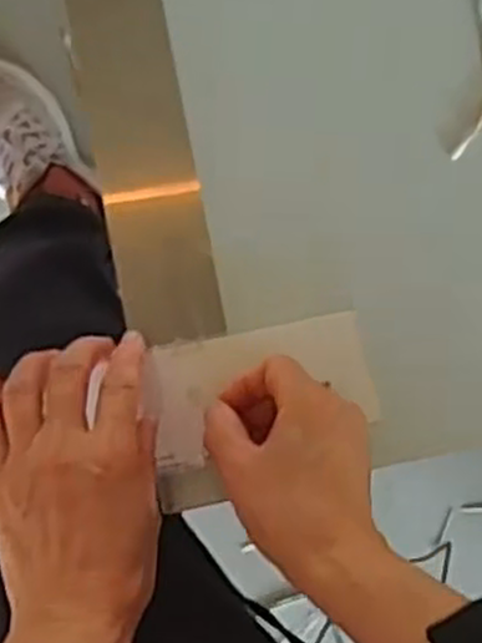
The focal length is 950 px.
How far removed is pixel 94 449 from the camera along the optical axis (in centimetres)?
43.7

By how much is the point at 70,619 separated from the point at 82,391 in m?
0.107

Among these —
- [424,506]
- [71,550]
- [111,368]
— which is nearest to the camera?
[71,550]

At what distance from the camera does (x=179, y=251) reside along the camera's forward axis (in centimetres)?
51.4

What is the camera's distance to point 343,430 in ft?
1.445

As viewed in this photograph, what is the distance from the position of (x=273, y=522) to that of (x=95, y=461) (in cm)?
8.5

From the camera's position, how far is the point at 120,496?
43.5cm

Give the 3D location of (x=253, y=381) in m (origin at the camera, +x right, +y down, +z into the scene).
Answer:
(0.007, 0.030, 0.479)

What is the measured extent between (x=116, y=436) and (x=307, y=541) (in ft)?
0.333

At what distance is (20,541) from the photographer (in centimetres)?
43.5

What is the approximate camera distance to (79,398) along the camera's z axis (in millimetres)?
458

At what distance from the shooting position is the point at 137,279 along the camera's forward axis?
0.512 m

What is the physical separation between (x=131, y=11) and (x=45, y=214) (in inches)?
13.54

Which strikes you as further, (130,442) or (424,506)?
(424,506)

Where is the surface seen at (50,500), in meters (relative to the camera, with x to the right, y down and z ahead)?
(-0.084, 0.080, 0.432)

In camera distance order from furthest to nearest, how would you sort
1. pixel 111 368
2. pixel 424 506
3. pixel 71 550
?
1. pixel 424 506
2. pixel 111 368
3. pixel 71 550

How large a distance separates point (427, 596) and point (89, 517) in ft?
0.504

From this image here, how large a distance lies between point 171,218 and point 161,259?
0.074 ft

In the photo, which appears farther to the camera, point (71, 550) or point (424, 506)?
point (424, 506)

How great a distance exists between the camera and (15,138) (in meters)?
0.882

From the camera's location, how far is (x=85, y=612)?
0.417m

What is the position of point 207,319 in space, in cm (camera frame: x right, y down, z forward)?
(-1.8, -0.1, 51.4)
